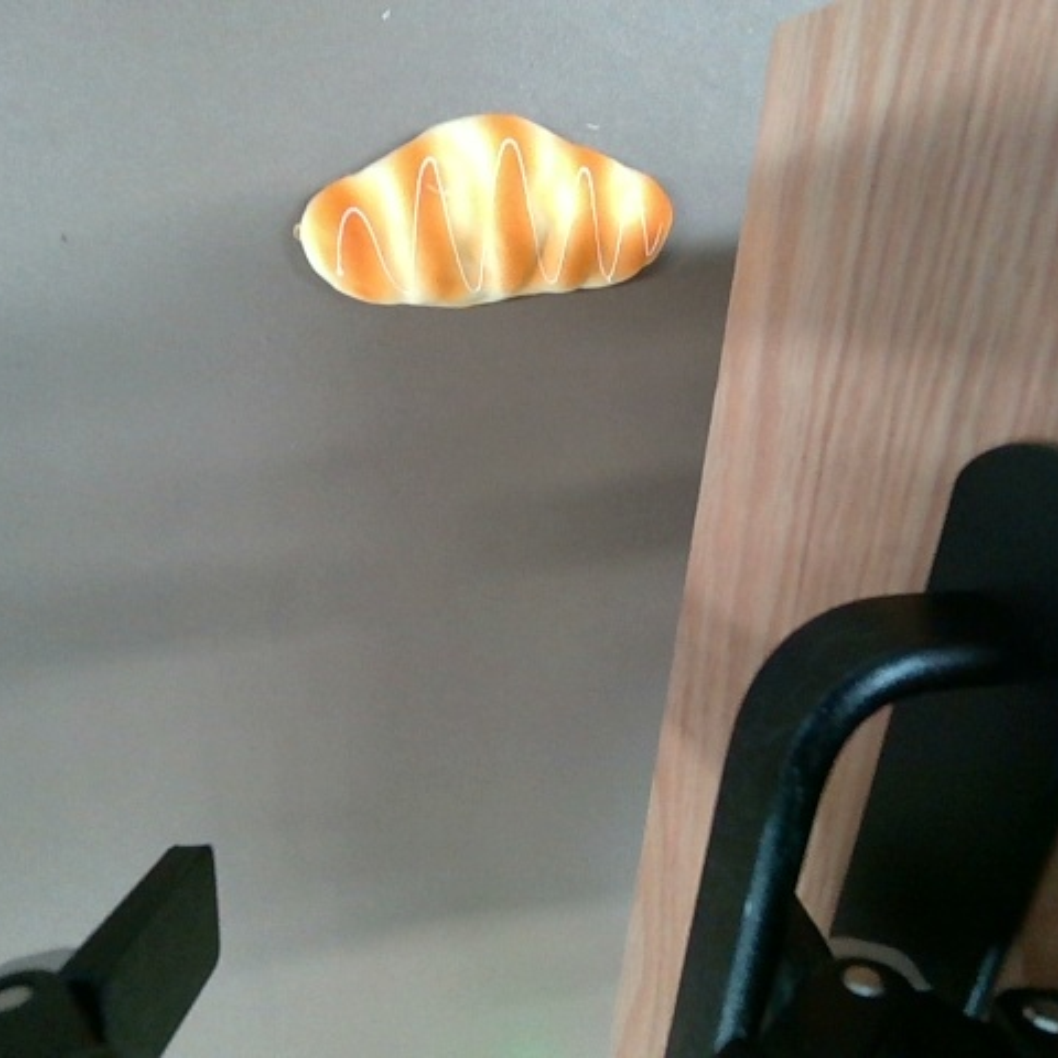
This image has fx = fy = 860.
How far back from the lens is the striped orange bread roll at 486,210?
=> 28.9 cm
